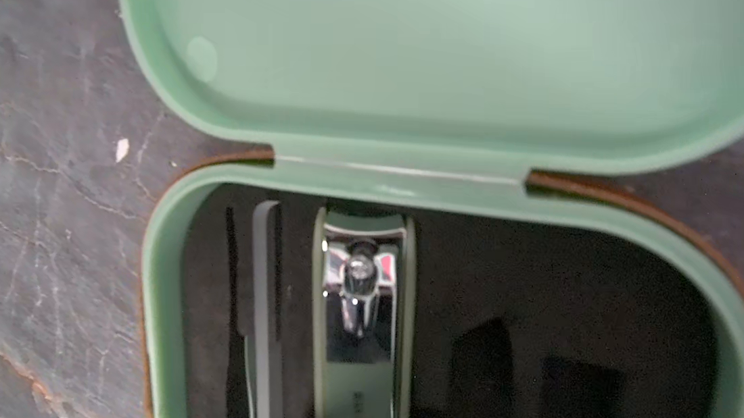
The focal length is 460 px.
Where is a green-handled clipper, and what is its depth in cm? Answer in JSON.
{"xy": [364, 258], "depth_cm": 8.1}
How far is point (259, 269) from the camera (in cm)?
9.7
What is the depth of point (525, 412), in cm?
8.4
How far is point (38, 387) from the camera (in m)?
0.151
